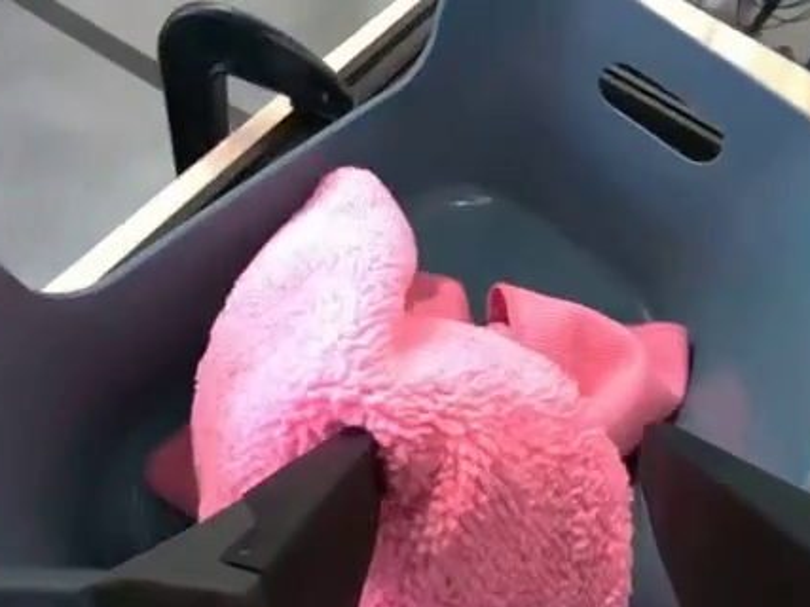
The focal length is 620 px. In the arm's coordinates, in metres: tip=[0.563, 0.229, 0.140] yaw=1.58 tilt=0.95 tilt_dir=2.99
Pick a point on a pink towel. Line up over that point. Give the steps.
Pink towel: pixel (460, 456)
Spot straight below the gripper: (520, 453)
Gap right in the image: about -0.012 m
Gap up in the image: about -0.003 m
Image right, in the arm's axes = (cos(yaw), sin(yaw)) = (cos(1.58), sin(1.58)) = (-0.009, 1.000)
Image up, in the arm's axes = (-sin(yaw), cos(yaw)) = (-1.000, -0.009)
Move = gap right * image right + gap up * image up = -0.012 * (-0.009, 1.000) + (-0.003) * (-1.000, -0.009) = (0.003, -0.012) m
New position = tip + move = (0.563, 0.229) + (0.003, -0.012) = (0.566, 0.217) m
Length of the move = sqrt(0.003^2 + (-0.012)^2) = 0.012 m
Lined up to begin with (within 0.02 m)? 0.012 < 0.02, so yes
